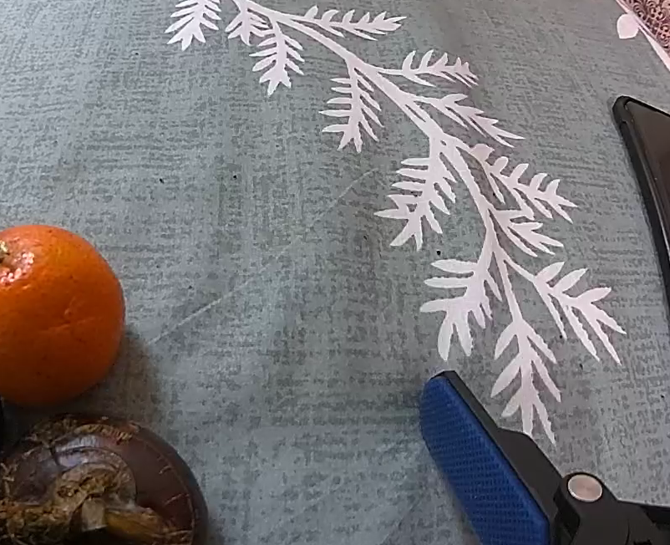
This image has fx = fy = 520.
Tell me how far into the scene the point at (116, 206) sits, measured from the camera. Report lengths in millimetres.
131 millimetres

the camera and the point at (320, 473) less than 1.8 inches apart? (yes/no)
no

